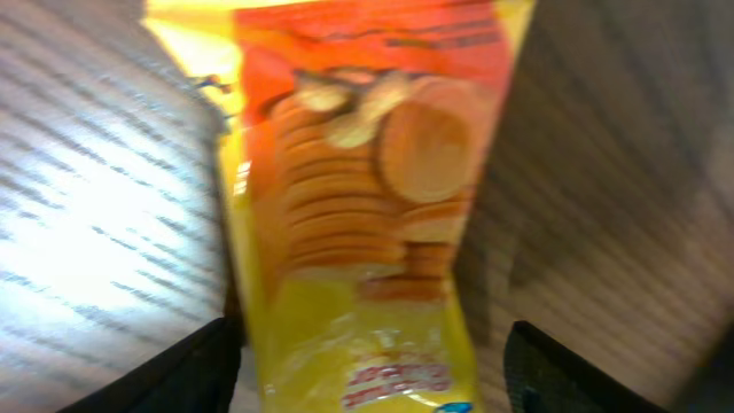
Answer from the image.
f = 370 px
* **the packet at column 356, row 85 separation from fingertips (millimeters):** 64
